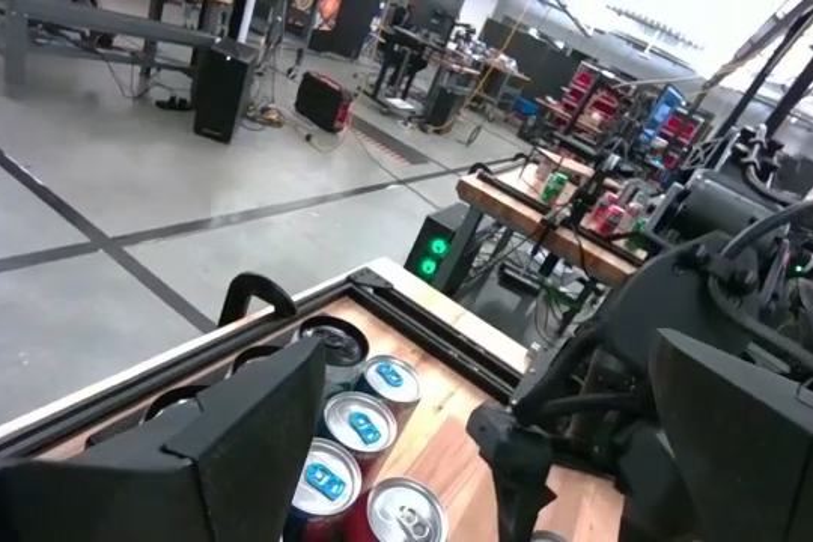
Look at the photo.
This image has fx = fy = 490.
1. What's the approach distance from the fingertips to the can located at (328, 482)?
~0.131 m
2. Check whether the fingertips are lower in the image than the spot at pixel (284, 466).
no
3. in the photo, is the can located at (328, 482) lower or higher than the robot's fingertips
lower
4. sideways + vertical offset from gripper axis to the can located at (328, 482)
left by 0.071 m; down by 0.158 m
